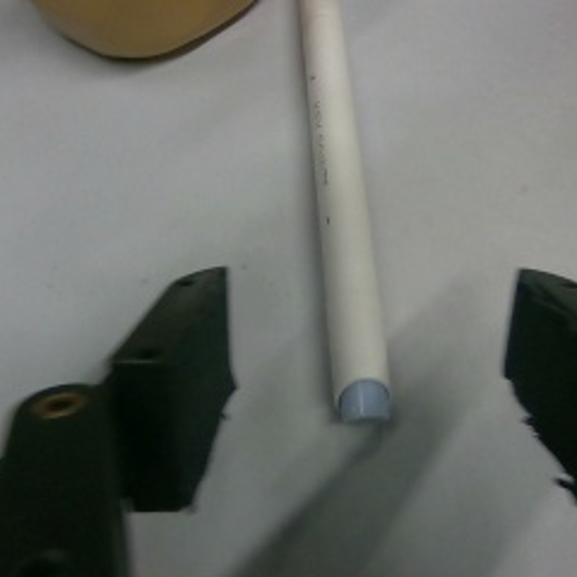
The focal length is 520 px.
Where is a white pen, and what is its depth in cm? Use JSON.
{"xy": [344, 258], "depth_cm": 12.3}
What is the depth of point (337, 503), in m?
0.111
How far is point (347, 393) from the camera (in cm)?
11.1
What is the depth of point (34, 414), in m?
0.063
